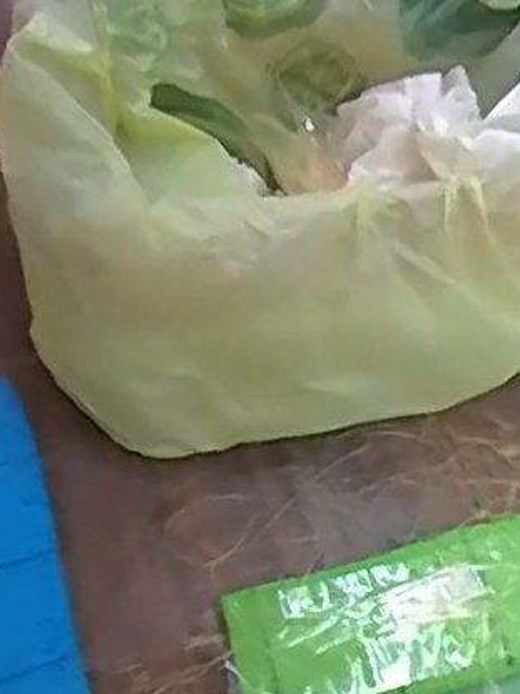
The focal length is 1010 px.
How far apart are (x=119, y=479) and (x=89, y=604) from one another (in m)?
0.056

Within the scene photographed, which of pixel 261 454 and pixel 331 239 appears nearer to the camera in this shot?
pixel 331 239

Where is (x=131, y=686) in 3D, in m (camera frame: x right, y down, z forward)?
(-0.047, 0.124, 0.359)

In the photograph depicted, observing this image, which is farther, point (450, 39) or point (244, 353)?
point (450, 39)

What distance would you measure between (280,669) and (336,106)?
260 millimetres

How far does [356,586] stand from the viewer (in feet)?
1.211

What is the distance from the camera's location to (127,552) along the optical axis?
0.395 metres

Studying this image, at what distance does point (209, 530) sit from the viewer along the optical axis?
39.7 cm

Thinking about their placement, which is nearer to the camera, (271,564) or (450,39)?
(271,564)

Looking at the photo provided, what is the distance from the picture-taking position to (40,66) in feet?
1.299

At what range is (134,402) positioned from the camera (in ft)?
1.299

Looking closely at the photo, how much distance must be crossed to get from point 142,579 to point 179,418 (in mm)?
65

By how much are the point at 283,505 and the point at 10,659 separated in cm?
12.1

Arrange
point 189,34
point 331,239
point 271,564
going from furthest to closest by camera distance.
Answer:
point 189,34, point 271,564, point 331,239

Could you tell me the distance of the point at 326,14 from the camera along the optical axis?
43.4 cm

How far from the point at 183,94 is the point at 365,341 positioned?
0.127m

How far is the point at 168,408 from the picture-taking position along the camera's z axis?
0.398 meters

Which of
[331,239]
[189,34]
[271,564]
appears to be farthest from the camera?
[189,34]

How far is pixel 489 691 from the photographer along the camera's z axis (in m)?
0.348

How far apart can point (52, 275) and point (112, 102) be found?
71 mm

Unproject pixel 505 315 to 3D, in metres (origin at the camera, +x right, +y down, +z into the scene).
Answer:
(0.096, -0.012, 0.390)

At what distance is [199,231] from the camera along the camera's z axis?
1.151 feet

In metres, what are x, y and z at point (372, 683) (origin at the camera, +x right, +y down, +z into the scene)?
(0.040, 0.121, 0.348)
